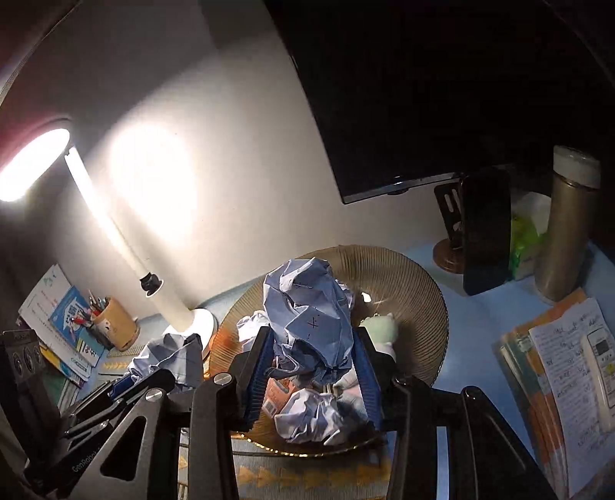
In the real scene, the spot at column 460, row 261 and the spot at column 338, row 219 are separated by 0.208 meters, point to point.
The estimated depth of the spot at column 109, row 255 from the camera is 0.399 meters.
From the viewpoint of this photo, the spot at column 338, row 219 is 0.367 meters away.
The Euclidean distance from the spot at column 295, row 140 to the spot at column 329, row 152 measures 0.115 meters.
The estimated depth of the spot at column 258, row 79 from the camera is 0.235 meters.
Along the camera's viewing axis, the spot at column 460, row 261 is 0.318 meters out.
